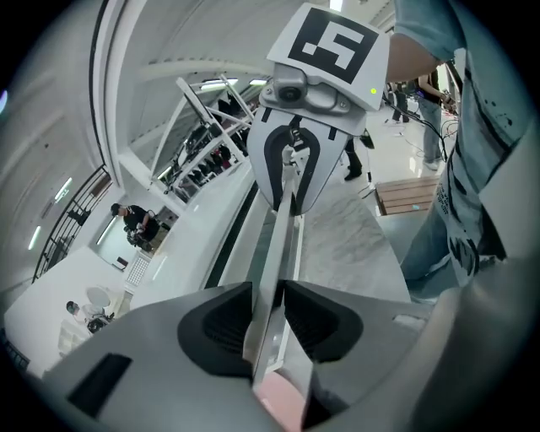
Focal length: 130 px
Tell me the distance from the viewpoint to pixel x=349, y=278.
~9.7 inches
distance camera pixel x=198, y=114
~29.1 inches
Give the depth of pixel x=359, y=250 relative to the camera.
~10.6 inches
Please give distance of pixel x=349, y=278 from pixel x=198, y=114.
~50.0 inches
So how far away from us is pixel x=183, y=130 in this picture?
~49.3 inches
